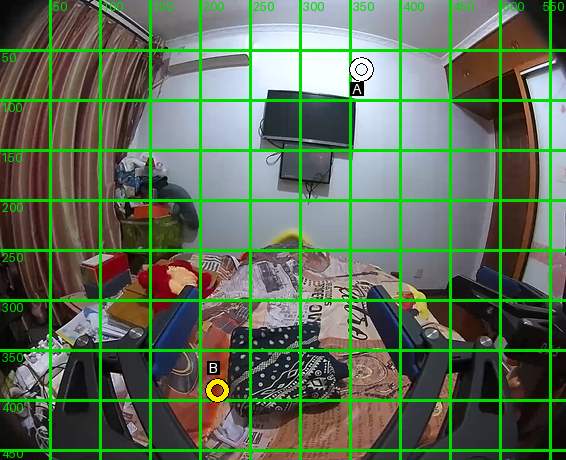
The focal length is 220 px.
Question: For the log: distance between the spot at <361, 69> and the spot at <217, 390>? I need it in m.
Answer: 2.26 m

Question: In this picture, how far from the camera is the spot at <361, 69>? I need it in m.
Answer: 1.49 m

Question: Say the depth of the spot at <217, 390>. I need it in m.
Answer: 0.34 m

